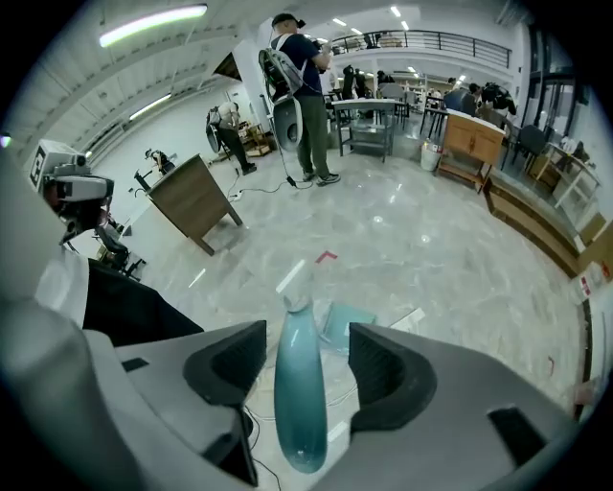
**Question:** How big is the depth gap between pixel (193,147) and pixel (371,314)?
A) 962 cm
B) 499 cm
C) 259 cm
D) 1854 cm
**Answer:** C)

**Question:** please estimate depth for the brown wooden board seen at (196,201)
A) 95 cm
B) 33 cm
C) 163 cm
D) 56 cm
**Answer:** A)

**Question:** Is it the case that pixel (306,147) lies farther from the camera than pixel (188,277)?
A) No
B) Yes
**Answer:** B)

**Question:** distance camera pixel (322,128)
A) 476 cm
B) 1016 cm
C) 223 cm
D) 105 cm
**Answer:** D)

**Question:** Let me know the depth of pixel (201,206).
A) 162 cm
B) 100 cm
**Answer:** B)

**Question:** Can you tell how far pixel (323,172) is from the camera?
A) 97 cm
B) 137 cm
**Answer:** B)

